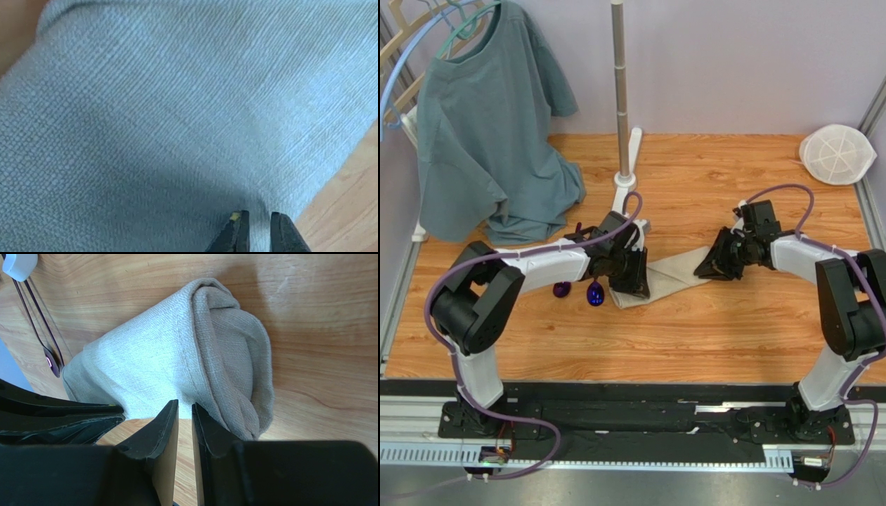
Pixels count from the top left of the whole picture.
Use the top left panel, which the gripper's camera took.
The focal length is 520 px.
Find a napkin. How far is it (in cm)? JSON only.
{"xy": [222, 73], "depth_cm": 13.2}
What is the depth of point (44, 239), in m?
0.132
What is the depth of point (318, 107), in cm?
15.0
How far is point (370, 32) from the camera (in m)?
0.147
